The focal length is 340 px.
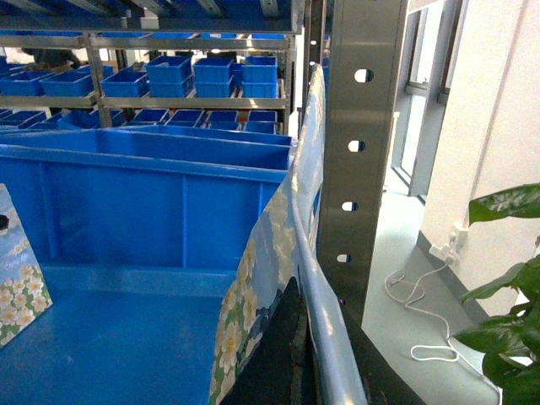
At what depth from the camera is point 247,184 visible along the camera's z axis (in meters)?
0.441

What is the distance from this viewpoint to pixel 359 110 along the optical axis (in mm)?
252

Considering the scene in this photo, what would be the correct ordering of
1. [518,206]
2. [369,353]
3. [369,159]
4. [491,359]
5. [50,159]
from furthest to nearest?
[491,359] → [518,206] → [50,159] → [369,159] → [369,353]

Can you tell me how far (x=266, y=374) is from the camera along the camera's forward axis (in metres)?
0.064

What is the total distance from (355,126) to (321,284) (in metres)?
0.196

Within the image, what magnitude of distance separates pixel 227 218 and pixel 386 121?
260 millimetres

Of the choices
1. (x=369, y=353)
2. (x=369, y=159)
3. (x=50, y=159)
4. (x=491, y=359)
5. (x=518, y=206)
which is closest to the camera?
(x=369, y=353)

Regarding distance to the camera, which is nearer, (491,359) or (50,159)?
(50,159)

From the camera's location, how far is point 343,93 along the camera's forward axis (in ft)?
0.813

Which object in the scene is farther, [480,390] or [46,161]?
[480,390]

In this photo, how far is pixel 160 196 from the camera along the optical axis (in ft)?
1.468

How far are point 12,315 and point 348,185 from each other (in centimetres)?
37.3

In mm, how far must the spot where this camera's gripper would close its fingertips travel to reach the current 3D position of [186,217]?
376

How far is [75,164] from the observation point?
0.432m

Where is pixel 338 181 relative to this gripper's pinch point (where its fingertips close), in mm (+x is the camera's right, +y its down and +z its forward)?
(39, -46, 168)

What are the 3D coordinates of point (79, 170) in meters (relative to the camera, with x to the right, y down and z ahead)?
(-0.257, -0.053, 0.434)

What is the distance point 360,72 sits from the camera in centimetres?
24.3

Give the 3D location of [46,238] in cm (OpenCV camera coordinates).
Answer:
(-31.4, 3.7, 45.5)

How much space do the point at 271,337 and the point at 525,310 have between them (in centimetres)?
115.6

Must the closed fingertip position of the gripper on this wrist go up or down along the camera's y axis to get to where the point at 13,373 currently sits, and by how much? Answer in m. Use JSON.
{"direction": "down", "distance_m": 0.134}

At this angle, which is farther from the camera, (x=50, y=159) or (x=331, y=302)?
(x=50, y=159)

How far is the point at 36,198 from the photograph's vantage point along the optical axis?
0.442 m

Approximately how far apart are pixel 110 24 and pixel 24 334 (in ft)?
2.818

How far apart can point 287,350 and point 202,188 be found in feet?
1.286

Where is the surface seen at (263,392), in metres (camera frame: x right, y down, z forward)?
(-0.003, 0.033, 0.060)

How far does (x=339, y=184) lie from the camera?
0.270 metres

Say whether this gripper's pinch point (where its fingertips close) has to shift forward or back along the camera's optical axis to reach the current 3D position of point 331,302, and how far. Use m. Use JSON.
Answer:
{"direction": "back", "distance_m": 0.020}
